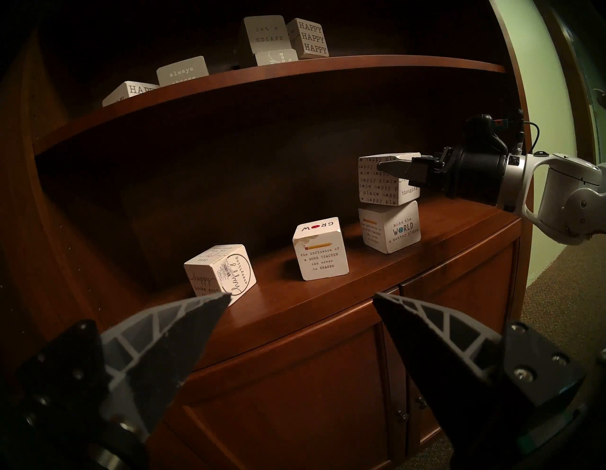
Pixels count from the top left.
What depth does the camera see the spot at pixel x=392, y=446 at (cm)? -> I'd estimate 48 centimeters.
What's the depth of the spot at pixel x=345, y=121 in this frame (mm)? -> Roughly 583 millimeters.
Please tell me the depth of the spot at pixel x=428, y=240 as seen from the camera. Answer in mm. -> That's 389 millimeters.
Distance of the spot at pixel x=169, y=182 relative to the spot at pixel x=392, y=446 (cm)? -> Roughly 84 centimeters in a straight line.
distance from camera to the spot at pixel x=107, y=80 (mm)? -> 392 millimeters.
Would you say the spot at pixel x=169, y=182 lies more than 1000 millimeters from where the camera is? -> no
